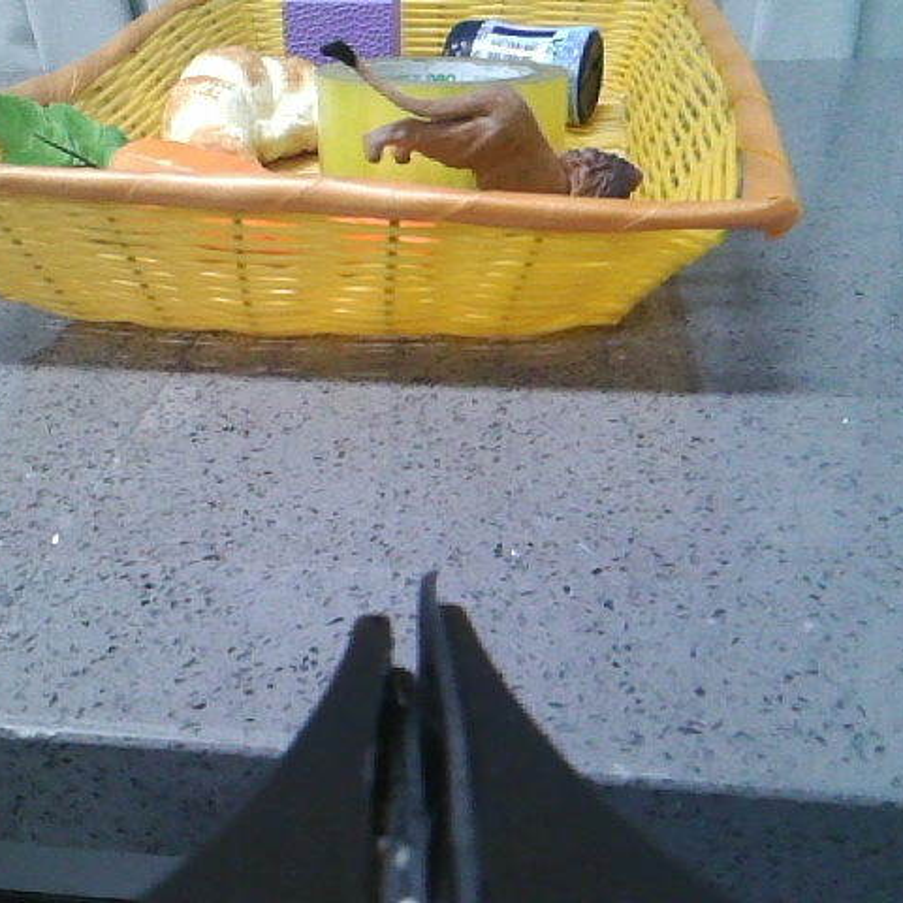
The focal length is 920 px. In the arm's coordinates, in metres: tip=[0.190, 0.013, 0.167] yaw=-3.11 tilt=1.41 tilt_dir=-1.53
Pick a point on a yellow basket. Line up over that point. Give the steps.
Yellow basket: pixel (305, 264)
Going straight down, the gripper lands: below the image
Error right in the image ≈ -0.030 m
Error up in the image ≈ 0.183 m
Image right, in the arm's axes = (cos(yaw), sin(yaw)) = (cos(-3.11), sin(-3.11)) = (-1.000, -0.032)
Image up, in the arm's axes = (-sin(yaw), cos(yaw)) = (0.032, -1.000)
Move = error right * image right + error up * image up = -0.030 * (-1.000, -0.032) + 0.183 * (0.032, -1.000) = (0.036, -0.182) m
New position = tip + move = (0.190, 0.013) + (0.036, -0.182) = (0.226, -0.169) m
Distance to move = sqrt(0.036^2 + (-0.182)^2) = 0.186 m
Lined up already (within 0.02 m)? 0.186 >= 0.02, so no
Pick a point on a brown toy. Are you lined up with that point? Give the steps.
Brown toy: pixel (486, 136)
Going straight down, the gripper lands: below the image
Error right in the image ≈ 0.028 m
Error up in the image ≈ 0.233 m
Image right, in the arm's axes = (cos(yaw), sin(yaw)) = (cos(-3.11), sin(-3.11)) = (-1.000, -0.032)
Image up, in the arm's axes = (-sin(yaw), cos(yaw)) = (0.032, -1.000)
Move = error right * image right + error up * image up = 0.028 * (-1.000, -0.032) + 0.233 * (0.032, -1.000) = (-0.021, -0.234) m
New position = tip + move = (0.190, 0.013) + (-0.021, -0.234) = (0.169, -0.221) m
Distance to move = sqrt((-0.021)^2 + (-0.234)^2) = 0.235 m
Lined up (within 0.02 m)? 0.235 >= 0.02, so no
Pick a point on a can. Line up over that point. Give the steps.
Can: pixel (522, 46)
Going straight down, the gripper lands: below the image
Error right in the image ≈ 0.064 m
Error up in the image ≈ 0.433 m
Image right, in the arm's axes = (cos(yaw), sin(yaw)) = (cos(-3.11), sin(-3.11)) = (-1.000, -0.032)
Image up, in the arm's axes = (-sin(yaw), cos(yaw)) = (0.032, -1.000)
Move = error right * image right + error up * image up = 0.064 * (-1.000, -0.032) + 0.433 * (0.032, -1.000) = (-0.050, -0.435) m
New position = tip + move = (0.190, 0.013) + (-0.050, -0.435) = (0.140, -0.422) m
Distance to move = sqrt((-0.050)^2 + (-0.435)^2) = 0.438 m
Lined up already (within 0.02 m)? 0.438 >= 0.02, so no
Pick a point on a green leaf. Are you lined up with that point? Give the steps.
Green leaf: pixel (44, 126)
Going straight down, the gripper lands: below the image
Error right in the image ≈ -0.143 m
Error up in the image ≈ 0.299 m
Image right, in the arm's axes = (cos(yaw), sin(yaw)) = (cos(-3.11), sin(-3.11)) = (-1.000, -0.032)
Image up, in the arm's axes = (-sin(yaw), cos(yaw)) = (0.032, -1.000)
Move = error right * image right + error up * image up = -0.143 * (-1.000, -0.032) + 0.299 * (0.032, -1.000) = (0.153, -0.294) m
New position = tip + move = (0.190, 0.013) + (0.153, -0.294) = (0.343, -0.281) m
Distance to move = sqrt(0.153^2 + (-0.294)^2) = 0.331 m
Lined up (within 0.02 m)? 0.331 >= 0.02, so no
